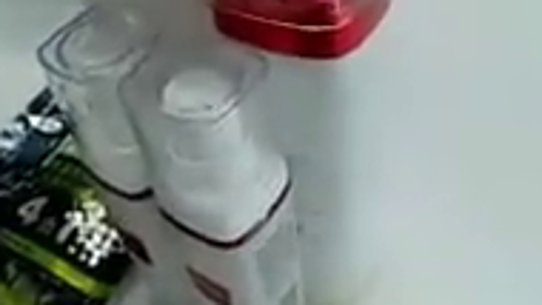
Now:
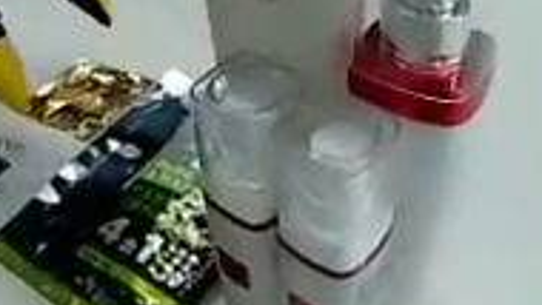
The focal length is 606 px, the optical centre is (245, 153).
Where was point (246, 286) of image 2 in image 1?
[149, 261]
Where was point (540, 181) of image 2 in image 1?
[492, 118]
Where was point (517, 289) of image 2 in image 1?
[470, 240]
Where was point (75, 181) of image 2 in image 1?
out of view
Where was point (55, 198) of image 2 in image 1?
out of view
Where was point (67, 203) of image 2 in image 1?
out of view
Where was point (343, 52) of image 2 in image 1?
out of view
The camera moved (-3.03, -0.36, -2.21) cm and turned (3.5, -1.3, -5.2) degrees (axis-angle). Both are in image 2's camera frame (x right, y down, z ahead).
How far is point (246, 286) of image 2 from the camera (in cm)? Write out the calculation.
In image 1: (149, 261)
Lens distortion: small
Without the rotation = (149, 261) rotated by (-3.5, 1.3, 5.2) degrees = (151, 290)
Shift in x = 151 - 246 = -95 px
Pixels from centre = 151 - 245 = -94 px
Depth = (focal length · move right - pixels from centre · move ahead) / shift = (606 · (-3.03) - (-94) · (-2.21)) / (-95) = (-1836.18 - 207.74) / (-95) = -2043.92 / (-95) = 21.5 cm
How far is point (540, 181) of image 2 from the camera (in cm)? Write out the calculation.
In image 1: (492, 118)
Lens distortion: too large to triangulate
Depth by eye ≈ 29.0 cm
